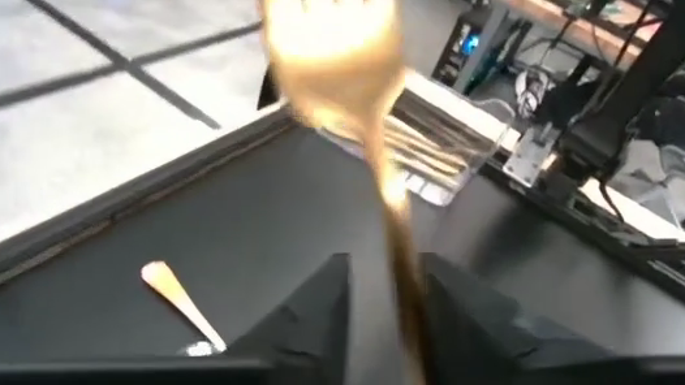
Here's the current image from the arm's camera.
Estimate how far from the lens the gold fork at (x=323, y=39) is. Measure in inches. 4.1 inches
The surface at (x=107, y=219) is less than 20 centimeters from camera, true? No
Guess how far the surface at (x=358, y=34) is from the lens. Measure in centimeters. 10.4 centimeters
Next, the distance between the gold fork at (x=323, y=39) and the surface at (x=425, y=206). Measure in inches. 18.9 inches
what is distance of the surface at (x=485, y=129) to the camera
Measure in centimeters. 73.6 centimeters
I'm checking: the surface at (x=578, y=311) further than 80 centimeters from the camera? No
